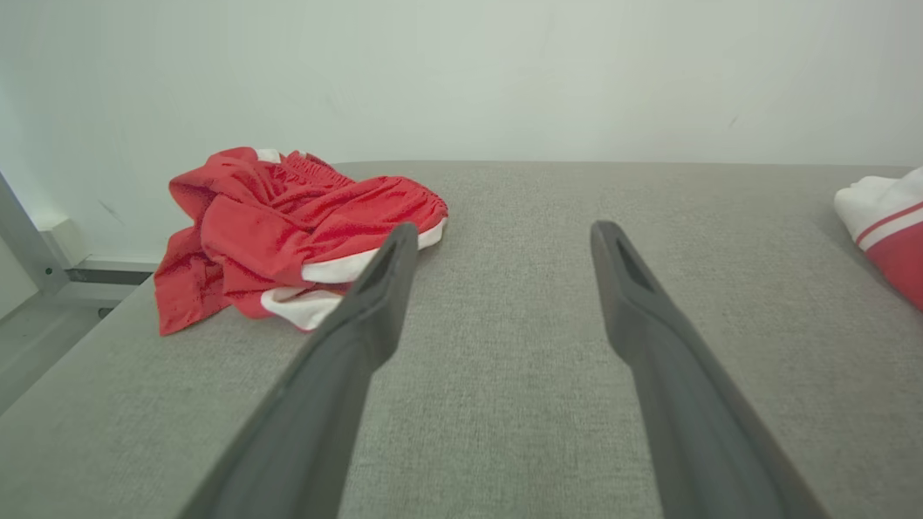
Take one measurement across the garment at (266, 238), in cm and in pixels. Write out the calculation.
Real size ~ 19.3 cm
Opposite edges: (168, 242), (442, 233)
Size in pixels = sqrt((442 - 168)**2 + (242 - 233)**2) = 274 px
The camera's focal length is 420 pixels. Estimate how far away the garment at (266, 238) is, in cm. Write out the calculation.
Distance from the camera = focal length * real size / size in pixels = 420 * 19.3 / 274 = 29.6 cm
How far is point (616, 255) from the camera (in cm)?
9.6
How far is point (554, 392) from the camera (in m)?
0.221
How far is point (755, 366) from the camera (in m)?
0.228
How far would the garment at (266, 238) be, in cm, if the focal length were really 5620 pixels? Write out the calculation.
Distance from the camera = focal length * real size / size in pixels = 5620 * 19.3 / 274 = 395.9 cm
